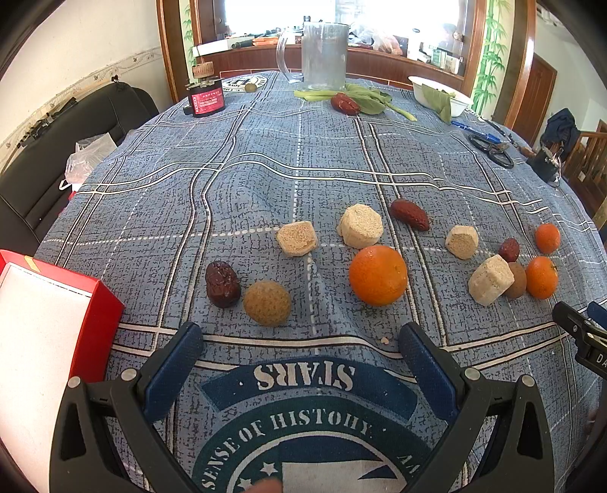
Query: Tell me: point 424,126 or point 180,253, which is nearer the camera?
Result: point 180,253
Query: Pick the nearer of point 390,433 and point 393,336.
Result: point 390,433
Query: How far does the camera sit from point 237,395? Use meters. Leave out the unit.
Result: 0.093
